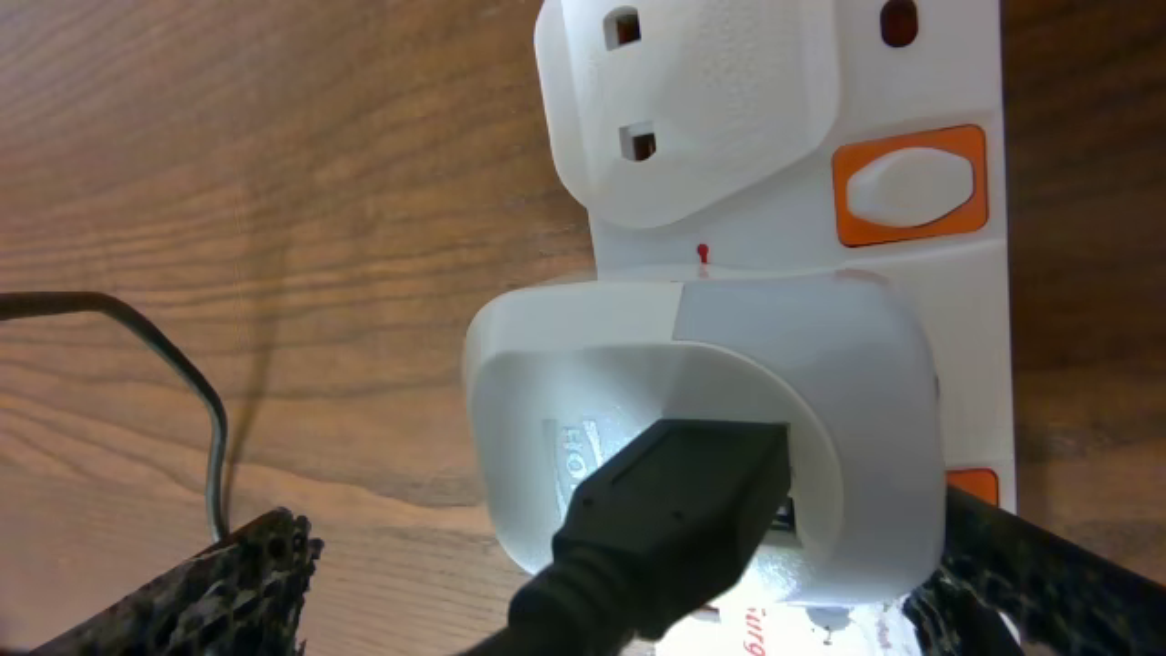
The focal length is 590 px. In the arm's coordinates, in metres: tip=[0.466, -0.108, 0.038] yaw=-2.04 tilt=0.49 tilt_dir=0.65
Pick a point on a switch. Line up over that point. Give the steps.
Switch: pixel (913, 184)
Going straight down, the gripper lands at: (576, 542)
Error right in the picture ≈ 0.043 m
Error up in the picture ≈ 0.055 m
Picture right, in the arm's axes = (cos(yaw), sin(yaw)) = (cos(-2.04), sin(-2.04)) = (-0.452, -0.892)
Picture up, in the arm's axes = (-sin(yaw), cos(yaw)) = (0.892, -0.452)
Move = error right × picture right + error up × picture up = 0.043 × (-0.452, -0.892) + 0.055 × (0.892, -0.452) = (0.030, -0.063) m
Target = tip + move = (0.466, -0.108) + (0.030, -0.063) = (0.496, -0.171) m
Distance to move = √(0.030² + (-0.063)²) = 0.070 m
Already lined up (within 0.02 m)? 0.070 ≥ 0.02, so no
